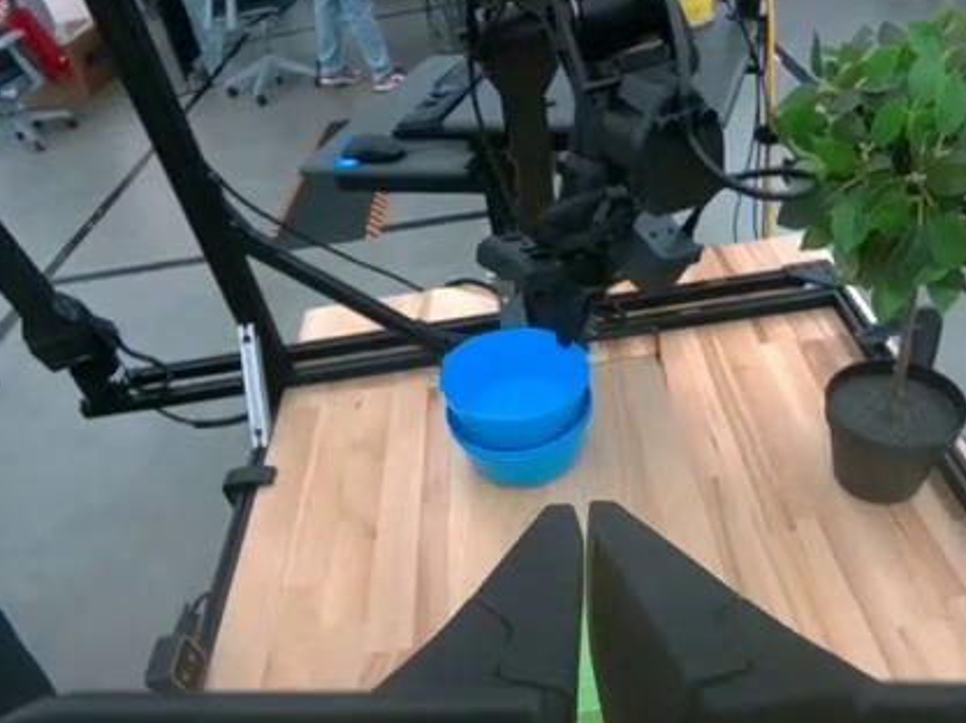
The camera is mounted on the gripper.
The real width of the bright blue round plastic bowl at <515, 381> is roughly 12.1cm.
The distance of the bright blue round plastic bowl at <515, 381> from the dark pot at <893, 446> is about 33.4cm.
